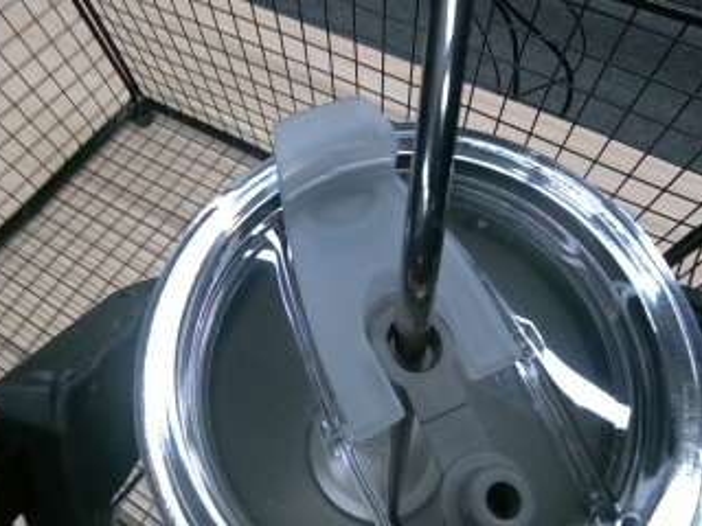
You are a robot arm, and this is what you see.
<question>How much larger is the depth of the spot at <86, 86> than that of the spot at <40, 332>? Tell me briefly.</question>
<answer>Roughly 80 millimetres farther from the camera.</answer>
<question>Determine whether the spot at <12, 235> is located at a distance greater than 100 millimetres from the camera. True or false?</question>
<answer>True.</answer>
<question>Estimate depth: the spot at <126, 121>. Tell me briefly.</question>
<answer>325 millimetres or so.</answer>
